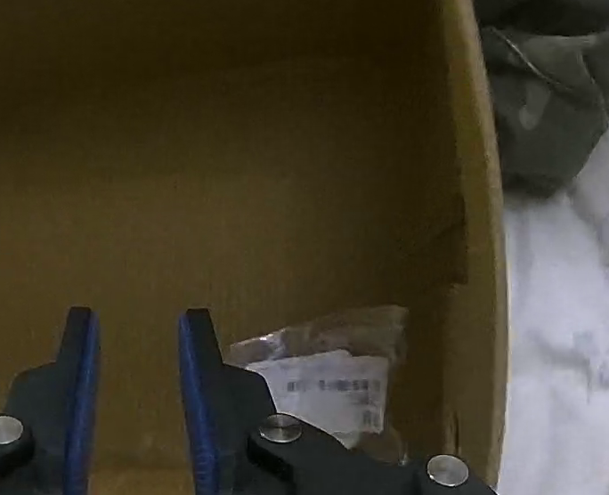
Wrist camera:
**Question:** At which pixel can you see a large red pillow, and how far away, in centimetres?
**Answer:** I don't see the large red pillow anywhere in the frame.

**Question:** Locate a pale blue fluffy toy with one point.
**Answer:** I don't see the pale blue fluffy toy anywhere in the frame.

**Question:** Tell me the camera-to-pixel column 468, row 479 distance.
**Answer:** 7.7 centimetres.

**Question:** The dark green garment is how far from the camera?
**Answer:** 20.0 centimetres.

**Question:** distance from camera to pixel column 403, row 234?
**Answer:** 21.7 centimetres.

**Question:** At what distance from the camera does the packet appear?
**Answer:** 20.8 centimetres.

